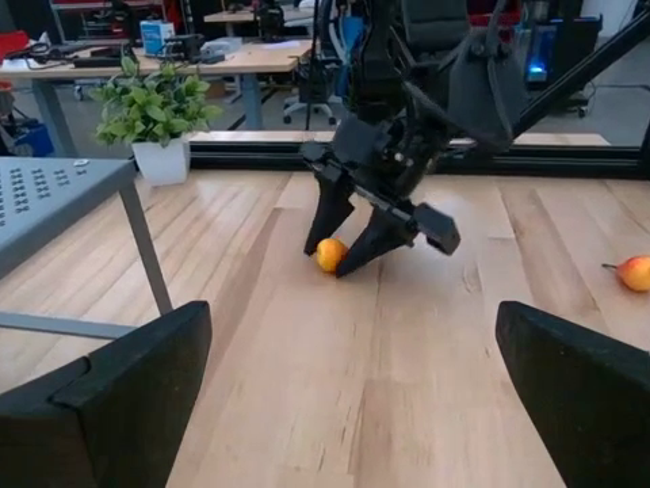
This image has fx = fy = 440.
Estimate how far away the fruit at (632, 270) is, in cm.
38.7
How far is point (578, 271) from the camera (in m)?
0.41
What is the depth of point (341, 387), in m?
0.31
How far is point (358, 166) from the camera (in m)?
0.39
